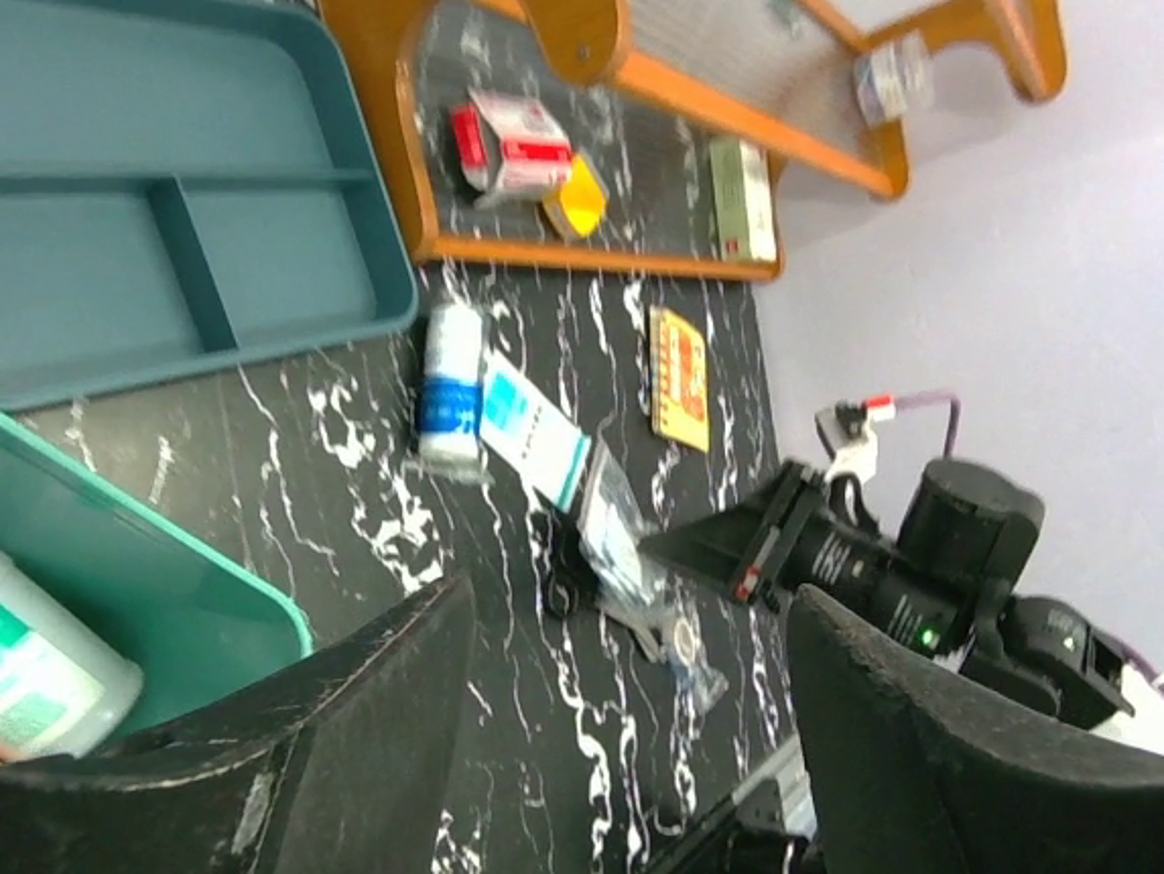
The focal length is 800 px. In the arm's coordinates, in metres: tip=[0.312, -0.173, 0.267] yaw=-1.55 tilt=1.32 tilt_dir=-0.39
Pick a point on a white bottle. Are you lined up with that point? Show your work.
White bottle: pixel (70, 690)
Where the gripper would land, going straight down: (103, 626)
Offset right in the picture: about -0.007 m
Offset up in the picture: about -0.021 m
Picture right, in the arm's axes = (cos(yaw), sin(yaw)) = (cos(-1.55), sin(-1.55)) = (0.021, -1.000)
Picture up, in the arm's axes = (-sin(yaw), cos(yaw)) = (1.000, 0.021)
Move = offset right * picture right + offset up * picture up = -0.007 * (0.021, -1.000) + (-0.021) * (1.000, 0.021) = (-0.021, 0.007) m
Goal = tip + move = (0.312, -0.173) + (-0.021, 0.007) = (0.291, -0.166) m
Distance to move = sqrt((-0.021)^2 + 0.007^2) = 0.022 m
Lined up (within 0.02 m)? 0.022 >= 0.02, so no
